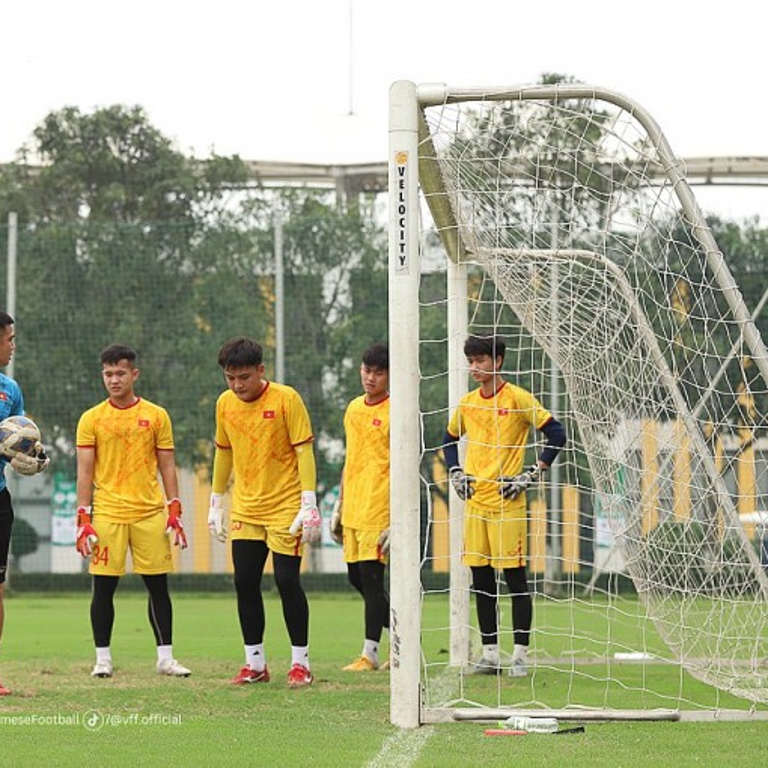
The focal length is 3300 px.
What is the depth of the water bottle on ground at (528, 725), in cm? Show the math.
Edges: (504, 723), (559, 726)
Real span ≈ 24.1 cm
Span in pixels = √((559 − 504)² + (726 − 723)²) = 55 px
Distance = focal length × real span / span in pixels = 3300 × 24.1 / 55 = 1446.0 cm
